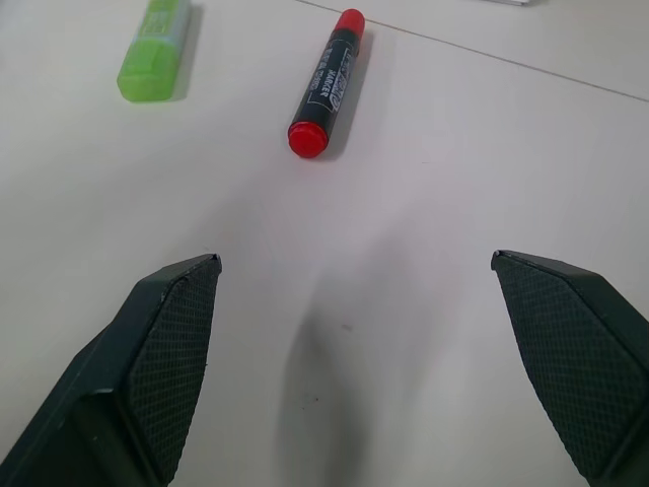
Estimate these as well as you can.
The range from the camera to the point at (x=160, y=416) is 6 cm.
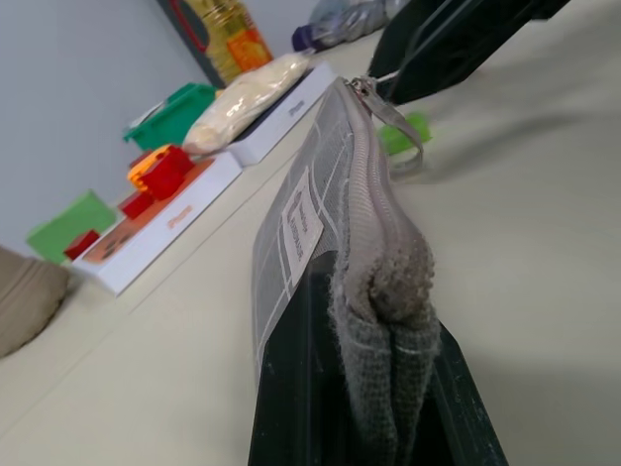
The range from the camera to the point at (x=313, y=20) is 69 cm.
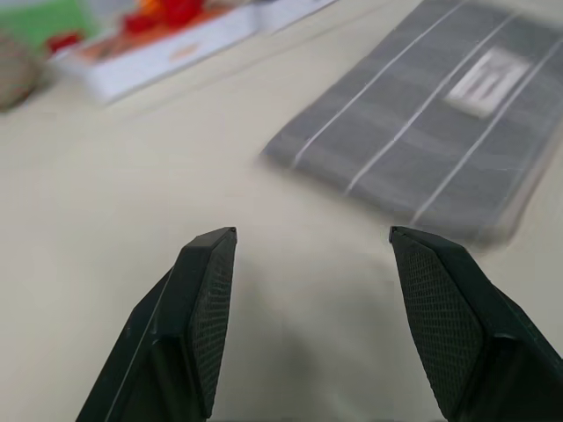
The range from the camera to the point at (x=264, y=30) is 37 cm.
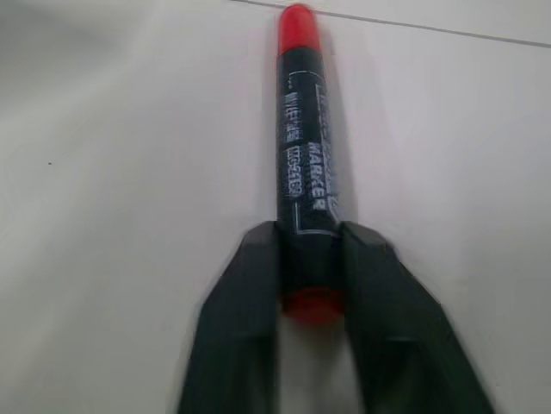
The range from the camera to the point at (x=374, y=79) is 14 cm.
